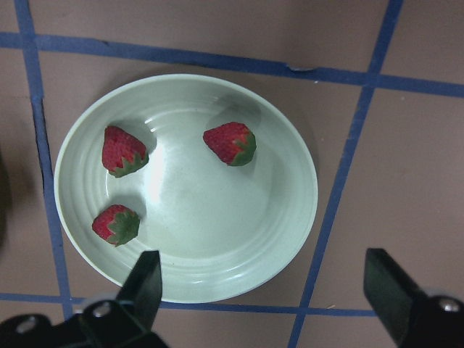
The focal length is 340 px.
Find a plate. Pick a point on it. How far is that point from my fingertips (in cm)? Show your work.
Where the fingertips would meet: pixel (262, 255), depth ≈ 15.9 cm
Plate: pixel (210, 217), depth ≈ 28.5 cm
Forward = object depth − fingertip depth = 28.5 − 15.9 = 12.6 cm
Right of the fingertips ≈ -3.4 cm
Down from the fingertips ≈ -0.1 cm
Distance = √(forward² + right² + down²) = √(12.6² + (-3.4)² + (-0.1)²) = 13.1 cm
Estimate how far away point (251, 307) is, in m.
0.35
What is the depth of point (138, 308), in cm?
11.3
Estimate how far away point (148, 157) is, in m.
0.25
